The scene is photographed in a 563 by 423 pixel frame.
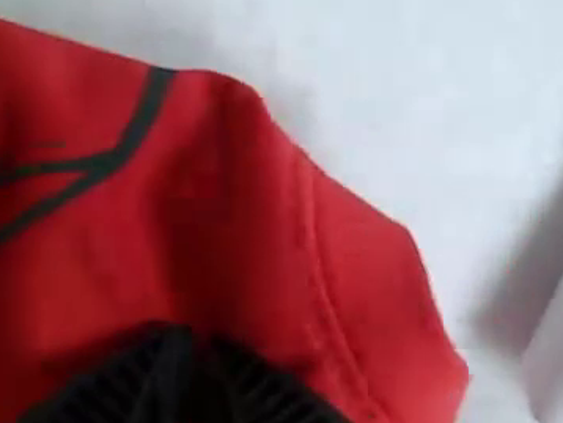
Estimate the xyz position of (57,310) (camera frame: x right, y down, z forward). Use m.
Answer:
(-0.042, 0.019, 0.130)

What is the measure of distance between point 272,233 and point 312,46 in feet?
0.135

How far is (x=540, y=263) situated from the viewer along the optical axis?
15.6 centimetres

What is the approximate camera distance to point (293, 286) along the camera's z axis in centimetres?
12.9

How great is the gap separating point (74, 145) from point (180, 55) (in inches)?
1.14

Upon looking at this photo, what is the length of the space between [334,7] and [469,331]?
0.244 feet

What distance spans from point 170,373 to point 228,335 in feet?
0.051

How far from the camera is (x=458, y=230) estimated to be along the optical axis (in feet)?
0.504

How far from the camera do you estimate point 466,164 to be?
15.2 cm

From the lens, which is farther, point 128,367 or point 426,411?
point 426,411

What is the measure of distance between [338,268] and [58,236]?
0.053m

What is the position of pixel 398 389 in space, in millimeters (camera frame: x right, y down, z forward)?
(23, 34, 137)

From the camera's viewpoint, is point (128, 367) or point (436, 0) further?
point (436, 0)

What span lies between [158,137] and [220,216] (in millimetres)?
19

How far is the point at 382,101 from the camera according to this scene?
0.486 ft

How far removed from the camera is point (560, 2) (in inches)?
5.88

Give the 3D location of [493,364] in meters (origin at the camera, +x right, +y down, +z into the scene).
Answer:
(0.047, 0.034, 0.159)

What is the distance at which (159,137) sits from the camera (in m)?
0.133

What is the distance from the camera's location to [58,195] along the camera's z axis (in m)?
0.129

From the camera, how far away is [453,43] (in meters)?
0.148

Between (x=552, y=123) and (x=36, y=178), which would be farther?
(x=552, y=123)
